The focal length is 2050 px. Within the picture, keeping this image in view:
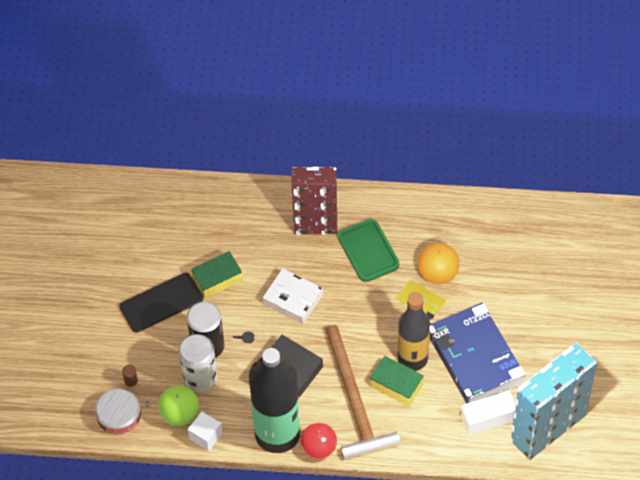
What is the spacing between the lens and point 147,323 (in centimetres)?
402.1

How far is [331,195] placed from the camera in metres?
4.003

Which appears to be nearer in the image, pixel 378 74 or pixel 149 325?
pixel 149 325

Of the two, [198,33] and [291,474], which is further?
[198,33]

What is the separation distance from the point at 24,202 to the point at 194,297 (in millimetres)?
425

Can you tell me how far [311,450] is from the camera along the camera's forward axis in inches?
150.70

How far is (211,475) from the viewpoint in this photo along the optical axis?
4.803m

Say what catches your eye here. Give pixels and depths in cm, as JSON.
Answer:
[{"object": "book", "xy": [475, 354], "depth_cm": 394.1}, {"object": "card", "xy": [430, 298], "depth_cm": 404.6}]

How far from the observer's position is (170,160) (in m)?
5.267

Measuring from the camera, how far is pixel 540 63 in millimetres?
5405

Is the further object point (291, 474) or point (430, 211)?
point (291, 474)

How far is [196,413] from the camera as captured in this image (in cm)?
388.6

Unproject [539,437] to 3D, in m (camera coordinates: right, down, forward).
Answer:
(0.407, 0.366, 3.798)

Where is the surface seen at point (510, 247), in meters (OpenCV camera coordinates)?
(0.382, 0.015, 4.105)

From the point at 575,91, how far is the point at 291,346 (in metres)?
1.684

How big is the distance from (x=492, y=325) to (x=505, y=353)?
6.6 centimetres

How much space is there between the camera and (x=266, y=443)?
385.0 cm

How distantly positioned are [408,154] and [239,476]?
0.993m
